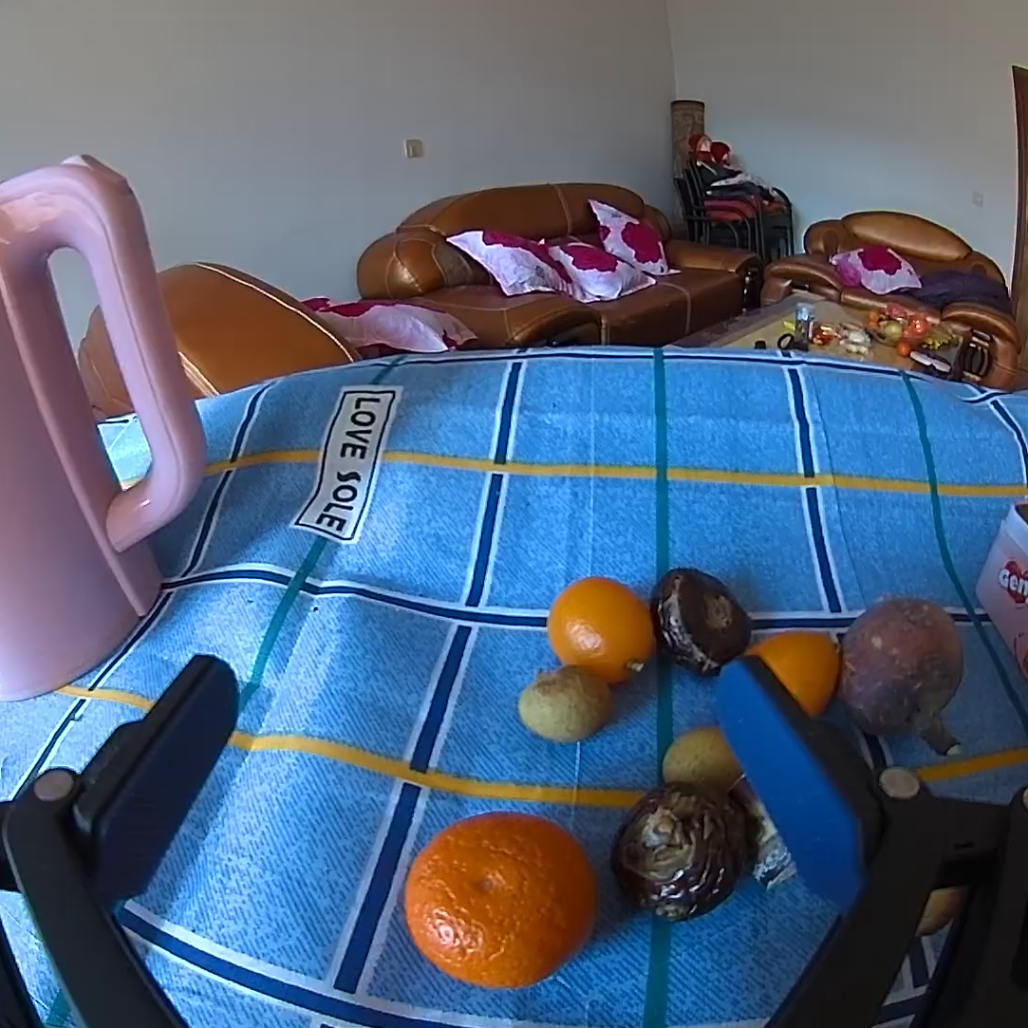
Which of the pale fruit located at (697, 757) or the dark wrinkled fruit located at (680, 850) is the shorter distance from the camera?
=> dark wrinkled fruit
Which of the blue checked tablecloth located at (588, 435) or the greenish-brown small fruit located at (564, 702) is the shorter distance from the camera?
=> greenish-brown small fruit
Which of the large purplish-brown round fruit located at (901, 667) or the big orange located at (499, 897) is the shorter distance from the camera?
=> big orange
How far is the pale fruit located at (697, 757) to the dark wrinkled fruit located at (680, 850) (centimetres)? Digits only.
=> 3.6
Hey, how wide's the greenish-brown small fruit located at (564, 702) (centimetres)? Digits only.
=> 2.7
